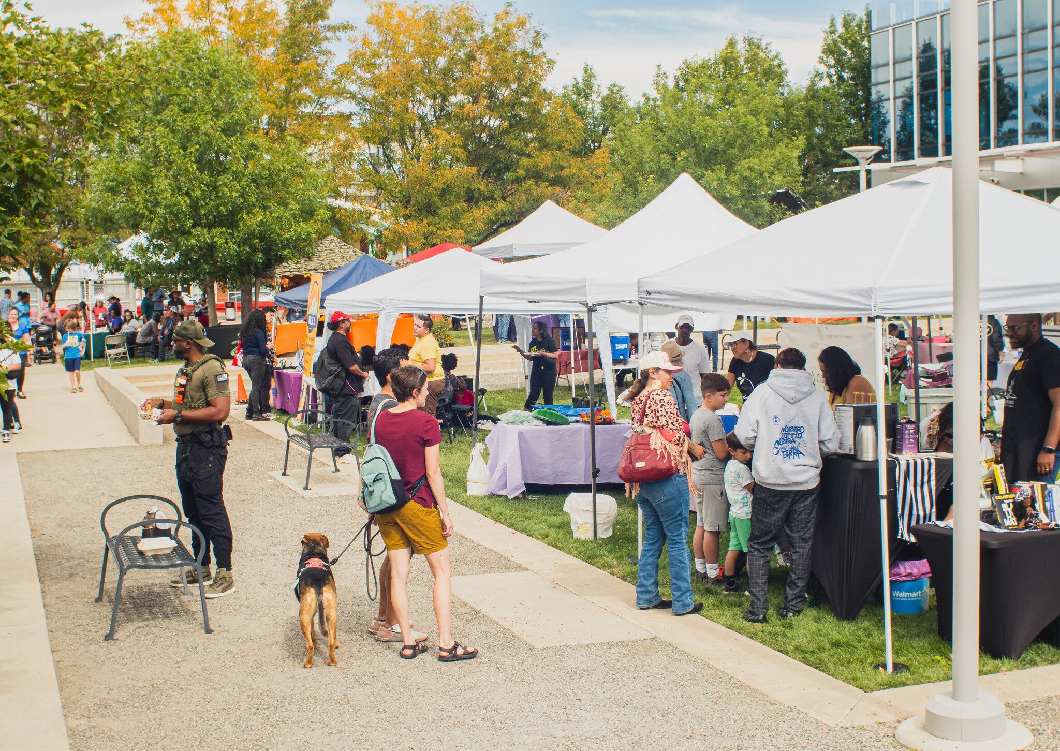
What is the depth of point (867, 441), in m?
6.121
